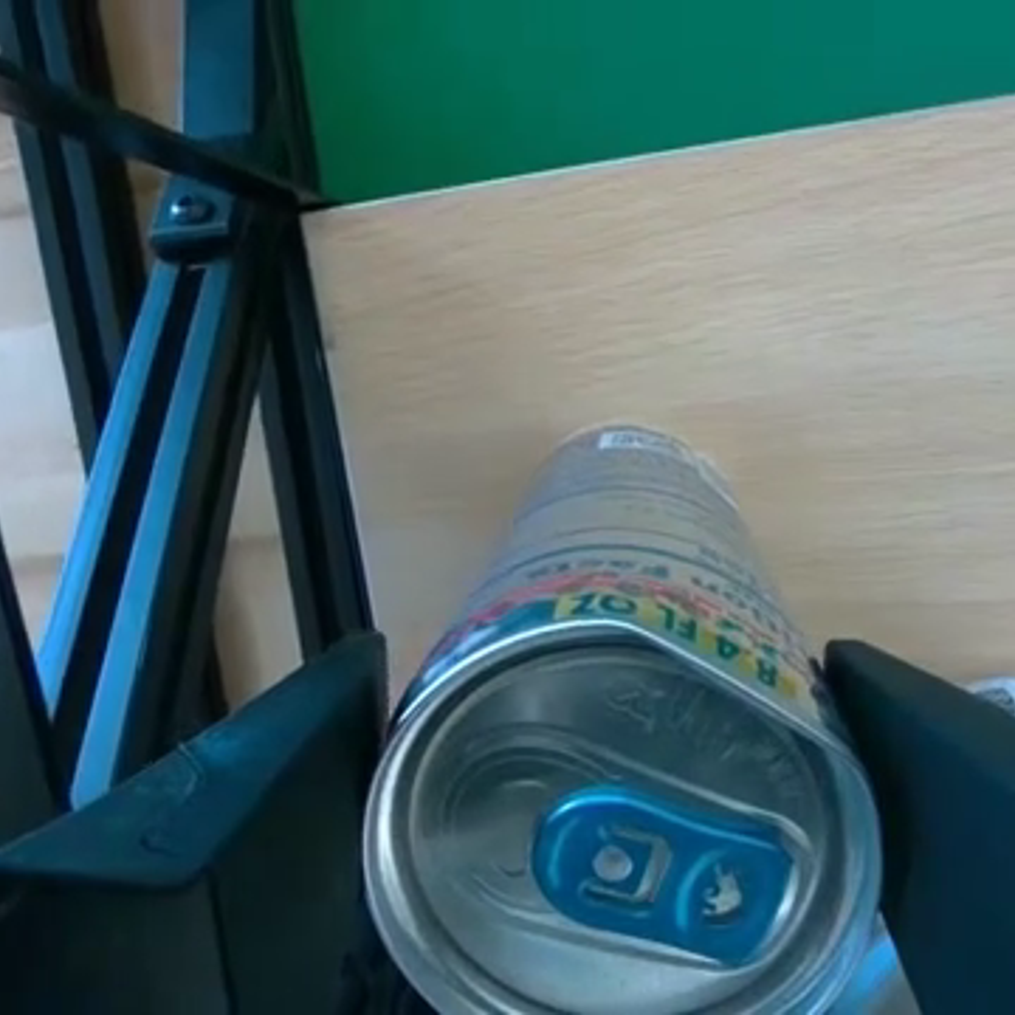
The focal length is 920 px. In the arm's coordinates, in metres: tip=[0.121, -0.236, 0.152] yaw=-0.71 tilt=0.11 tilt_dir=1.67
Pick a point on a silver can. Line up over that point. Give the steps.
Silver can: at (624, 804)
Going straight down, the gripper lands at: (605, 674)
Error right in the image ~ 0.001 m
Error up in the image ~ -0.002 m
Image right, in the arm's axes = (cos(yaw), sin(yaw)) = (cos(-0.71), sin(-0.71)) = (0.758, -0.652)
Image up, in the arm's axes = (-sin(yaw), cos(yaw)) = (0.652, 0.758)
Move = error right * image right + error up * image up = 0.001 * (0.758, -0.652) + (-0.002) * (0.652, 0.758) = (-0.001, -0.002) m
Target = tip + move = (0.121, -0.236) + (-0.001, -0.002) = (0.120, -0.238) m
Distance to move = sqrt((-0.001)**2 + (-0.002)**2) = 0.002 m
Lined up before the move (within 0.02 m)? 0.002 < 0.02, so yes
